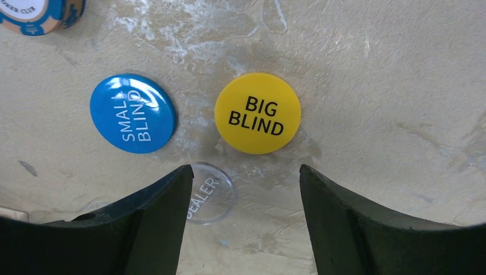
| the yellow BIG BLIND button at 257,109 offset left or right | right by 0.8 centimeters |
| fingertip plane to the yellow BIG BLIND button at 257,109 | 2.8 centimeters |
